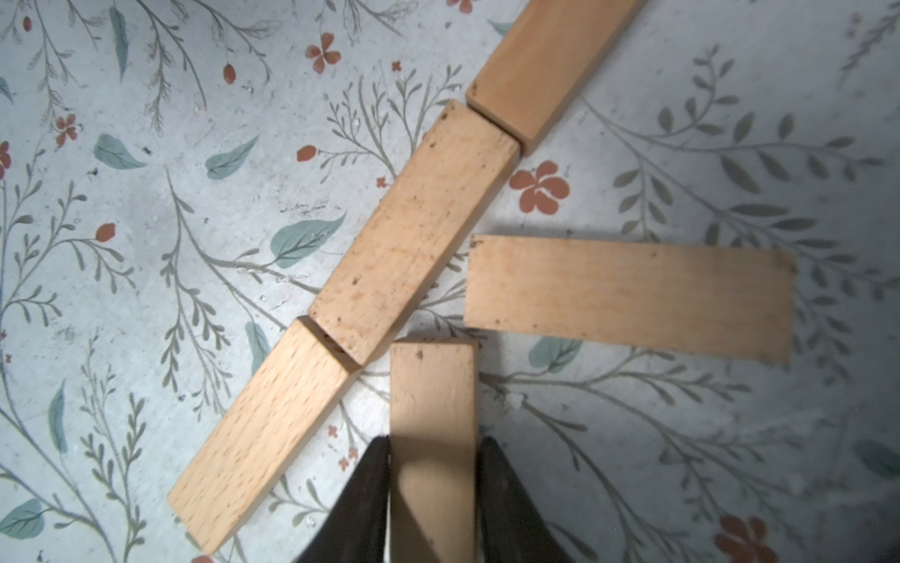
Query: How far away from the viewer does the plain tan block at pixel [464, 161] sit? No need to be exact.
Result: Its depth is about 0.09 metres.
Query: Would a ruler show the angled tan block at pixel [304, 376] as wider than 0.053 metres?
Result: No.
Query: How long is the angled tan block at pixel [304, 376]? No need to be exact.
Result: About 0.08 metres, I think.
